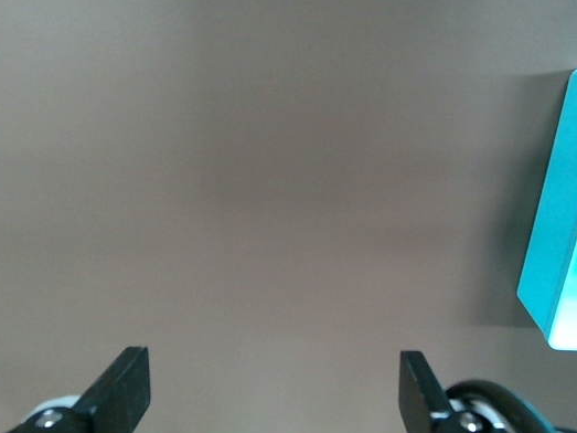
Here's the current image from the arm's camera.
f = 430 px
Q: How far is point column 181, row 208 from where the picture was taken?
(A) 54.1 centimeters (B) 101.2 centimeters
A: A
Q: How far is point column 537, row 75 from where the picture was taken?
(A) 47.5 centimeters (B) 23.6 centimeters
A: A
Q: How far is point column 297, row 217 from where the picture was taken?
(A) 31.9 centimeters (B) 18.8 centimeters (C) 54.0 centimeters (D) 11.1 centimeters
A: C
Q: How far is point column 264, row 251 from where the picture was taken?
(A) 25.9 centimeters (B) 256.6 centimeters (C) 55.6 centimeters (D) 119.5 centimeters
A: C
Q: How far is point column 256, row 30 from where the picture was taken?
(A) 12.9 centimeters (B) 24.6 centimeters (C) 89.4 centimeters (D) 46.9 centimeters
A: D
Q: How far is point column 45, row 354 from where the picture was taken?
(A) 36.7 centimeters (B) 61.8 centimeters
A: B
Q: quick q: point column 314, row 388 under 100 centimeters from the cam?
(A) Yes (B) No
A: A
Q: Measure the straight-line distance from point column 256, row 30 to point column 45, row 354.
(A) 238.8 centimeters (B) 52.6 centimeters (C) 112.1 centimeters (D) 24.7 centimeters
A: B
